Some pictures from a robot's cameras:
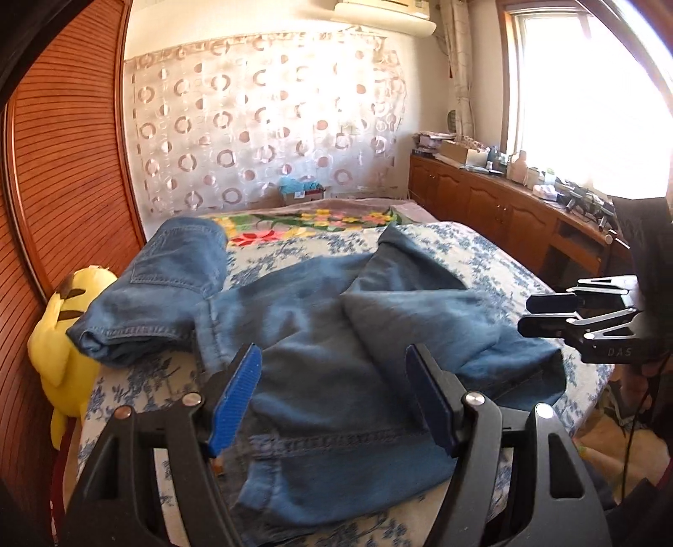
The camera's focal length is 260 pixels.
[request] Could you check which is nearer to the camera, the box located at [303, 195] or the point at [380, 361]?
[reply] the point at [380, 361]
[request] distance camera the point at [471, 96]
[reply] 1.6 metres
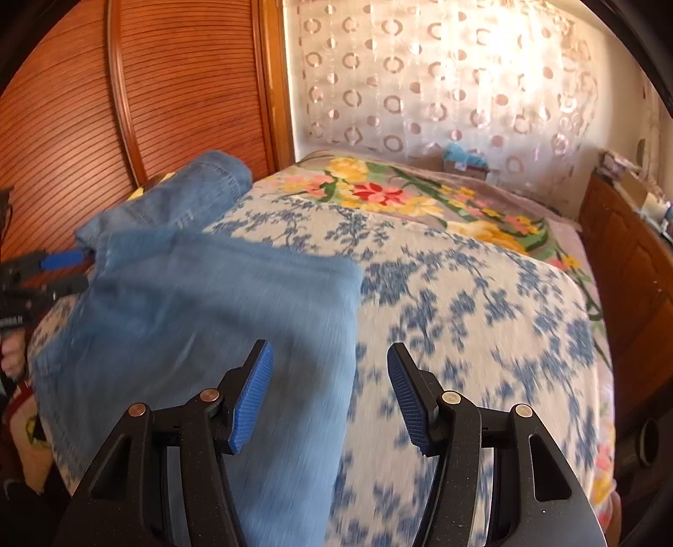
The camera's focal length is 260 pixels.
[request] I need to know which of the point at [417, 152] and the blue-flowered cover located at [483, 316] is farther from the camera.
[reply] the point at [417, 152]
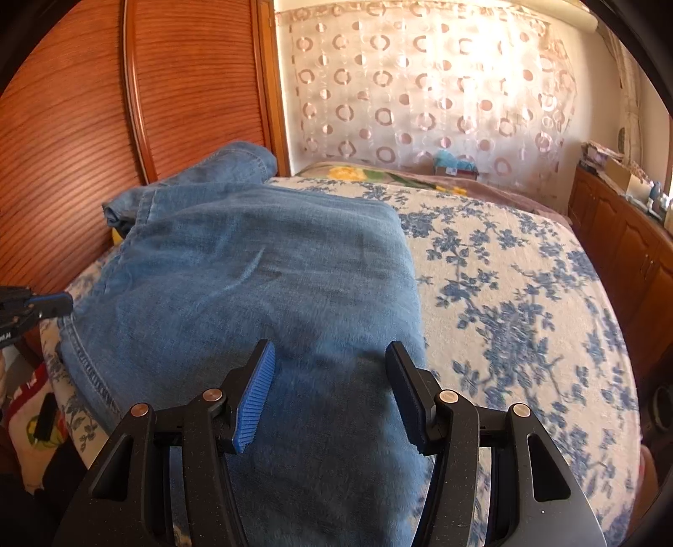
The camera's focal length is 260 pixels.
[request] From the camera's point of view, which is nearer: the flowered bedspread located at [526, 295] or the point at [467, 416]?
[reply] the point at [467, 416]
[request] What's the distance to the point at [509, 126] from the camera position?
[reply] 1.3 metres
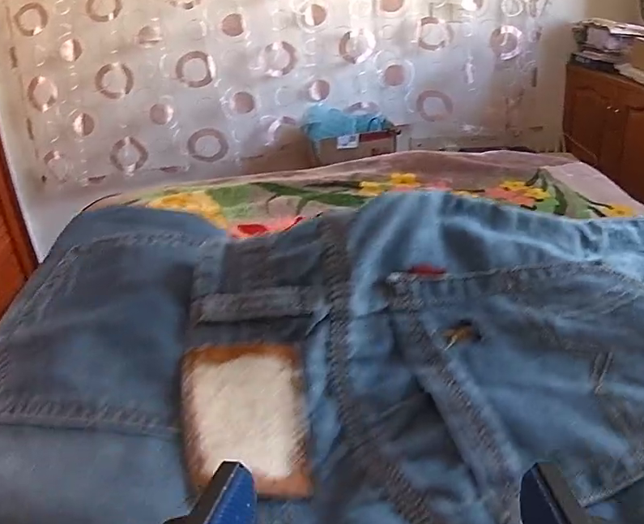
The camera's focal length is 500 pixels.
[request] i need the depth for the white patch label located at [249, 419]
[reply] 0.2 metres
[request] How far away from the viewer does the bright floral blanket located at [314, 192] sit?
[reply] 1.2 metres
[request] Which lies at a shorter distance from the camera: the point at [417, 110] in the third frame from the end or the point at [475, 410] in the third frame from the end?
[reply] the point at [475, 410] in the third frame from the end
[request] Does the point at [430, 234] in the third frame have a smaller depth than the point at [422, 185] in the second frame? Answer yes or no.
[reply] yes
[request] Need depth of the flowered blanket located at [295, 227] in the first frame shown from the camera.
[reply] 1.2 metres
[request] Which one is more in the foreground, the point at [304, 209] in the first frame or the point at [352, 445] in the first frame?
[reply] the point at [352, 445] in the first frame
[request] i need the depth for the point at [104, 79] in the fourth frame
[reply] 1.8 metres
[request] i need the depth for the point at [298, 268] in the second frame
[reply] 0.2 metres
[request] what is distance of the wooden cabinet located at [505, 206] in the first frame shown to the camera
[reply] 1.3 metres
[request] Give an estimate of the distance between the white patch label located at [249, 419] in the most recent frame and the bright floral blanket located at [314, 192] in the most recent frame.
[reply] 1.1 metres
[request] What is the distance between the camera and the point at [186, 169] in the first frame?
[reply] 1.7 metres
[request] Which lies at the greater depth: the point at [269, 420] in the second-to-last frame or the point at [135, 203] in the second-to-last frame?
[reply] the point at [135, 203] in the second-to-last frame
